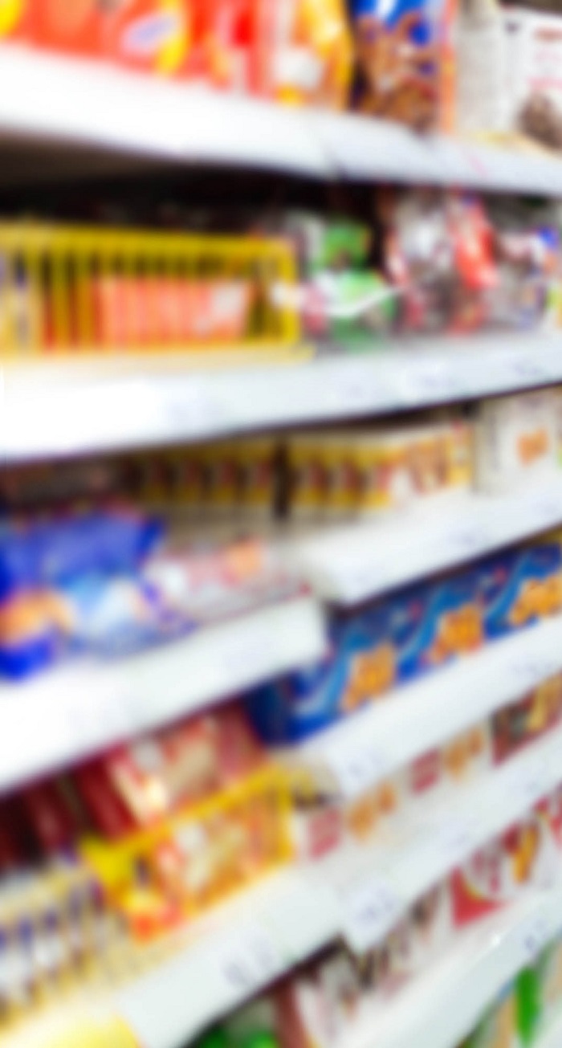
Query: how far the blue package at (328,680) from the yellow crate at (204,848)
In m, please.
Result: ~0.328 m
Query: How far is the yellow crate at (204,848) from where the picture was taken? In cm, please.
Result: 232.7 cm.
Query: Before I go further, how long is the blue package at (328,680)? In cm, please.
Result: It comes to about 22.1 cm.
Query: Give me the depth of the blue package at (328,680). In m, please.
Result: Maybe 2.546 m.
